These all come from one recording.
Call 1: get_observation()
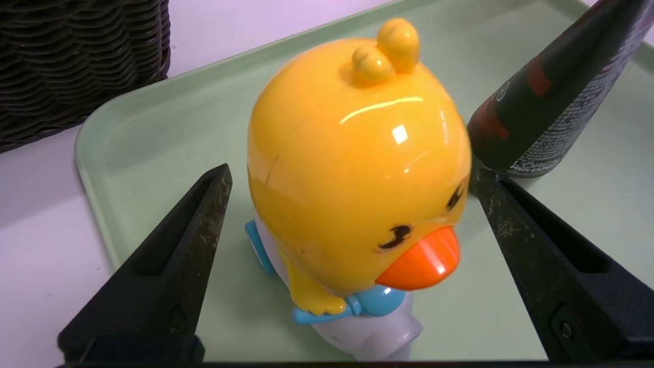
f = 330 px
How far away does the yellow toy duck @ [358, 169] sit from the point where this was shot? 6 cm
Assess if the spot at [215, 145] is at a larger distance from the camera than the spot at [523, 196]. yes
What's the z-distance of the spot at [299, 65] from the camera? 7 cm
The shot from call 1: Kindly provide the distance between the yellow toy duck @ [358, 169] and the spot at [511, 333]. 14 cm
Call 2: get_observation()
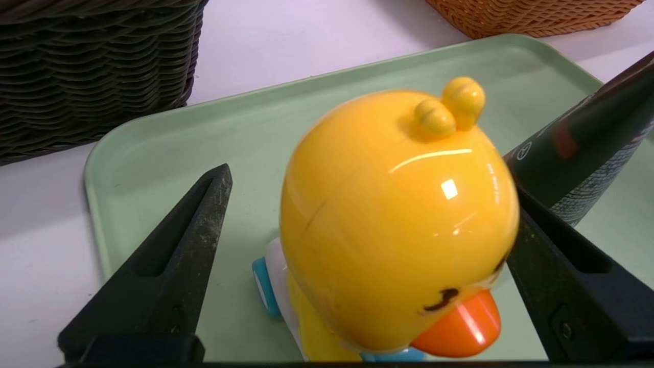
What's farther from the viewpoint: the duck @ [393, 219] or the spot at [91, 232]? the spot at [91, 232]
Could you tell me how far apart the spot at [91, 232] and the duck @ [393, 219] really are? 17 cm
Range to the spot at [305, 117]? 22 cm
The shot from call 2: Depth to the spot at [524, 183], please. 14 cm
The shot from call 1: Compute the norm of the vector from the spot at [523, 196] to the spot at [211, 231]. 10 cm
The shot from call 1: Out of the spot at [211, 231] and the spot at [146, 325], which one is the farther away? the spot at [211, 231]
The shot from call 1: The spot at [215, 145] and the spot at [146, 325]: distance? 14 cm
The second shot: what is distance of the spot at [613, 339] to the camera 6 cm
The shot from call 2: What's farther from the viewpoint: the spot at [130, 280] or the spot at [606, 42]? the spot at [606, 42]
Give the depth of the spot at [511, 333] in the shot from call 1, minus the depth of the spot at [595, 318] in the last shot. 8 cm
